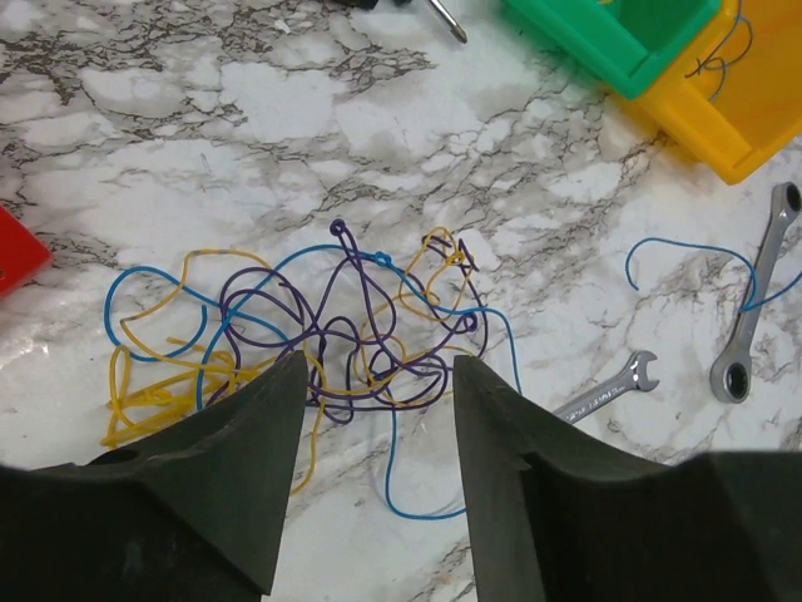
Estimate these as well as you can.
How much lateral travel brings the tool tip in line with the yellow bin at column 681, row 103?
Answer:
Right by 197 millimeters
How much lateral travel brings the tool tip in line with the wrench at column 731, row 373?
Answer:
Right by 265 millimeters
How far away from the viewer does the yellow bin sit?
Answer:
Approximately 335 millimeters
